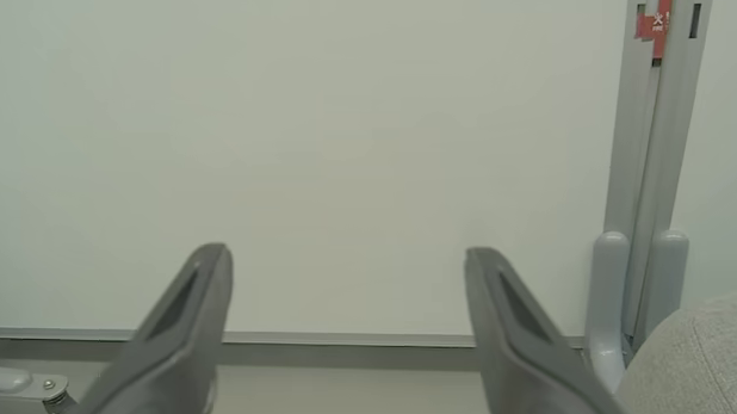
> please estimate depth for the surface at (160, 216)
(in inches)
30.7
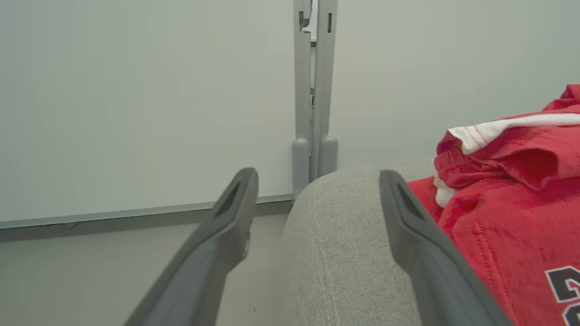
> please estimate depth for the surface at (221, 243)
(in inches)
3.3
